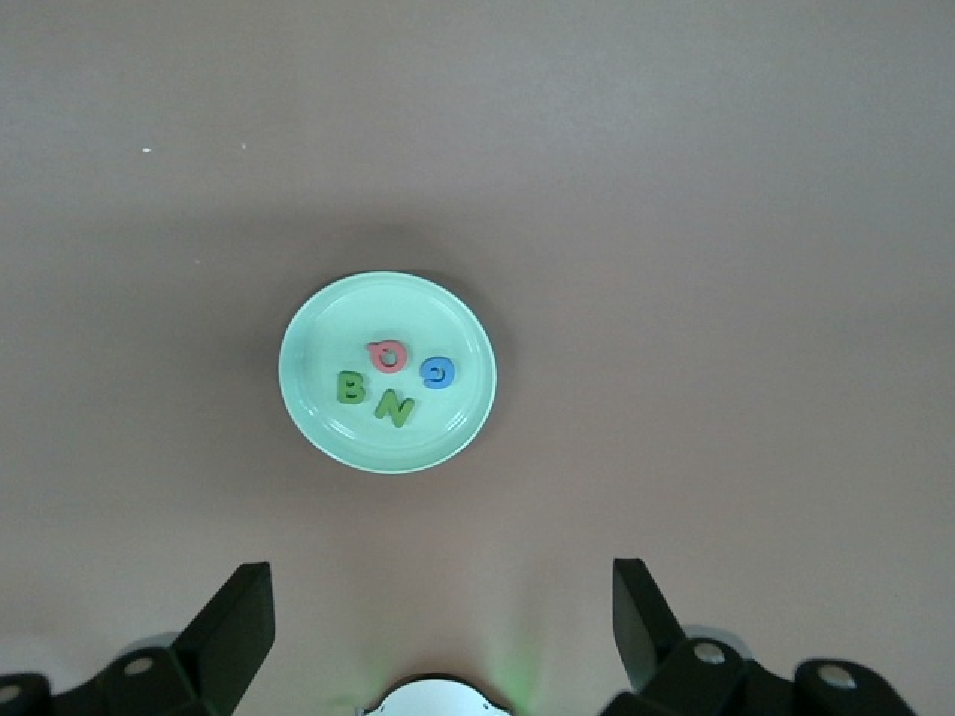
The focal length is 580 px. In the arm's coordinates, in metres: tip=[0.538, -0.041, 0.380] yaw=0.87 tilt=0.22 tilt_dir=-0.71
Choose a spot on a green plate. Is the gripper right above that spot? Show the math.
Green plate: at (321, 425)
Going straight down, the gripper lands at: (465, 287)
Offset right in the picture ≈ -0.140 m
Offset up in the picture ≈ -0.131 m
Picture right, in the arm's axes = (cos(yaw), sin(yaw)) = (cos(0.87), sin(0.87)) = (0.645, 0.764)
Picture up, in the arm's axes = (-sin(yaw), cos(yaw)) = (-0.764, 0.645)
Move = offset right · picture right + offset up · picture up = -0.140 · (0.645, 0.764) + (-0.131) · (-0.764, 0.645) = (0.010, -0.191) m
Goal = tip + move = (0.538, -0.041) + (0.010, -0.191) = (0.548, -0.232) m
Length of the move = √(0.010² + (-0.191)²) = 0.191 m
Lined up (within 0.02 m)? 0.191 ≥ 0.02, so no
